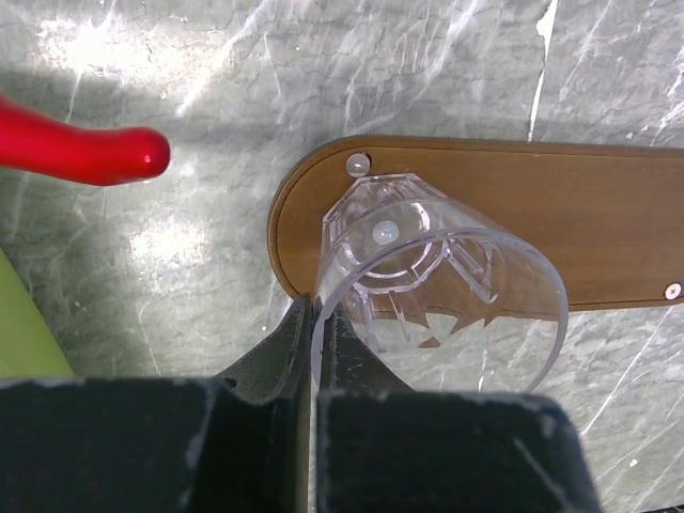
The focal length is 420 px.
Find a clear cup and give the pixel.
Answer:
(429, 289)

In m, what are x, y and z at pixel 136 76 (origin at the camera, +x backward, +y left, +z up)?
(-0.192, 0.095, 0.085)

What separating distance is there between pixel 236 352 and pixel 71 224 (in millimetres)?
114

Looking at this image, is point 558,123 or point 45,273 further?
point 558,123

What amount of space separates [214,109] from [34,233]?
0.110 metres

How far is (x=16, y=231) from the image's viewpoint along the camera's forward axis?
20.5cm

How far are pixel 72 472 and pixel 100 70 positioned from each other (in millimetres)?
208

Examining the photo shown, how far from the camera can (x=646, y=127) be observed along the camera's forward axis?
0.838 ft

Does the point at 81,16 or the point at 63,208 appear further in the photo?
the point at 63,208

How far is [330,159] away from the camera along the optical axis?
19.7cm

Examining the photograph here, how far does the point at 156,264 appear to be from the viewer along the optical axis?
0.740 feet

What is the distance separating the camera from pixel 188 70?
195 millimetres

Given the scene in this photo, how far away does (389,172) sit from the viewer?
0.205 m

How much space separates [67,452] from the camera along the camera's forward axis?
31 millimetres

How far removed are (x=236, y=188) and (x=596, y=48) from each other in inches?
8.42

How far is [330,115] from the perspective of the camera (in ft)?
0.708

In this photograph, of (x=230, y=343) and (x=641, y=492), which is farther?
(x=641, y=492)

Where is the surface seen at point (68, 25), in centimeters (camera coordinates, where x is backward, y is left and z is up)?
(-18.0, 11.8, 10.2)
